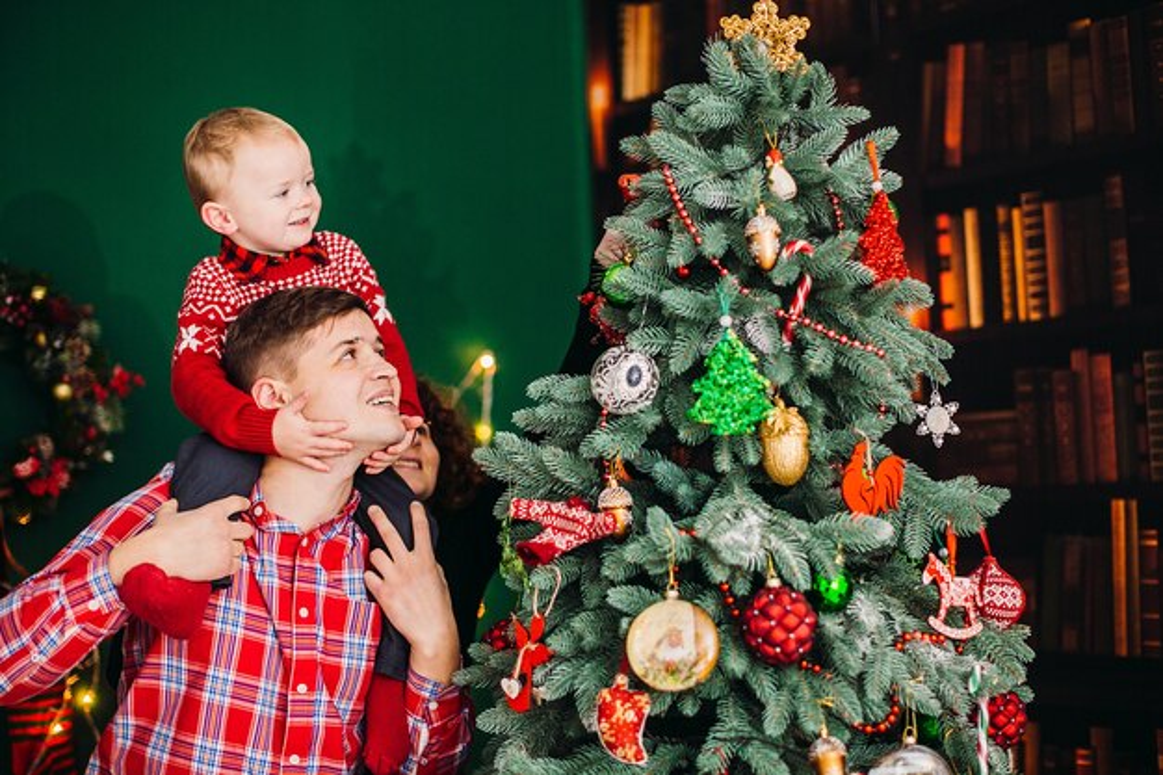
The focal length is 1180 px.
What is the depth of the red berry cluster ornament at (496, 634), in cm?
161.4
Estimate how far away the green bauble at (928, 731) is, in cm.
146.9
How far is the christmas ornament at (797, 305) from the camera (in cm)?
143.9
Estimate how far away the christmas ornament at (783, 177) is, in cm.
145.6
